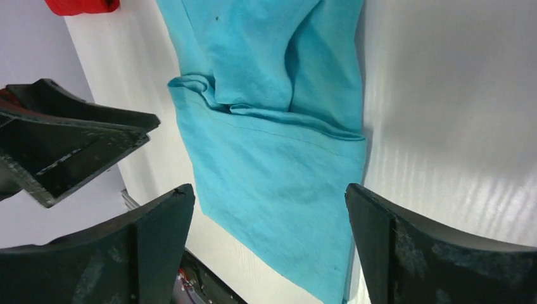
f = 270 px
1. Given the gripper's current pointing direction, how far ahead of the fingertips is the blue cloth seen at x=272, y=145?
7.4 cm ahead.
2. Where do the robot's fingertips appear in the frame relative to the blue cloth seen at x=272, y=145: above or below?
In the frame, the robot's fingertips are below the blue cloth seen at x=272, y=145.
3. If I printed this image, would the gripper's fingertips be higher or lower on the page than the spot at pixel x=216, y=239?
In the image, the gripper's fingertips appear higher than the spot at pixel x=216, y=239.
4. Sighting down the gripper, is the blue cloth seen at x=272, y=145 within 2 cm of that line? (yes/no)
No.
